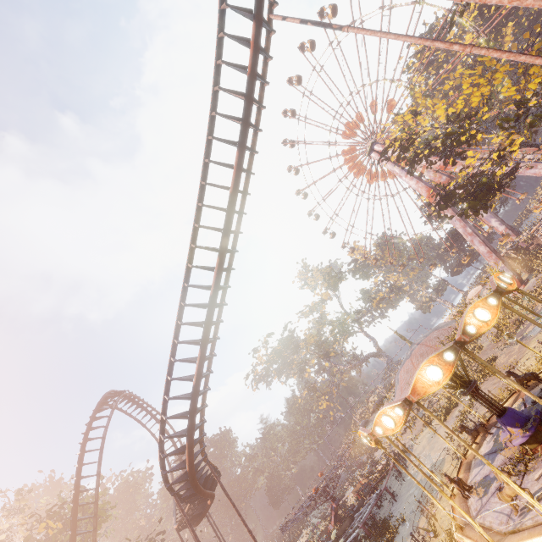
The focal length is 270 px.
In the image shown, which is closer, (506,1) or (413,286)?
(506,1)

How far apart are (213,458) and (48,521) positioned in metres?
55.0

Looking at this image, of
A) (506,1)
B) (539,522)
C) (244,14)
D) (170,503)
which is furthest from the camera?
(170,503)

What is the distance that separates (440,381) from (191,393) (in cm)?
1049

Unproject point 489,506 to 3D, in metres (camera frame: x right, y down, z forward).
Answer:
(6.67, 7.19, 8.26)

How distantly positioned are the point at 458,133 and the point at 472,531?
22.2 meters

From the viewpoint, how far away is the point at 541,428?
8430mm

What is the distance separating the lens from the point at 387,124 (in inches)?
989

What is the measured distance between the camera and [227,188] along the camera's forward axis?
449 inches

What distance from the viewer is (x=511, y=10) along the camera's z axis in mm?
43781

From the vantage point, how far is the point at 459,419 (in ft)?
65.1

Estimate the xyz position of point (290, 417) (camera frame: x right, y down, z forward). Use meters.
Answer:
(5.52, 42.53, 78.44)

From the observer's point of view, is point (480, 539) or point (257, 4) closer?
point (480, 539)

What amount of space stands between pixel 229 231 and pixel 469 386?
10.7m

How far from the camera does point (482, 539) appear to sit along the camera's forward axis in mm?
7434

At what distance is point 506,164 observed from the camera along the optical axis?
24812 millimetres

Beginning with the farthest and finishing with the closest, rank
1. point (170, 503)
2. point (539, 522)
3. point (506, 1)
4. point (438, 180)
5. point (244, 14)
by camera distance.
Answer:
point (170, 503), point (438, 180), point (244, 14), point (539, 522), point (506, 1)

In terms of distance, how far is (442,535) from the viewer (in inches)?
470

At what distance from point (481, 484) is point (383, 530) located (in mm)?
11402

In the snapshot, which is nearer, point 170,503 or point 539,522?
point 539,522

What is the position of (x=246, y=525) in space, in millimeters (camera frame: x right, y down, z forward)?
(-1275, 12985, 13828)

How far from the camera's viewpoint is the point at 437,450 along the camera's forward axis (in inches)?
757

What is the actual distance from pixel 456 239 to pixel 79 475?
61.8 metres
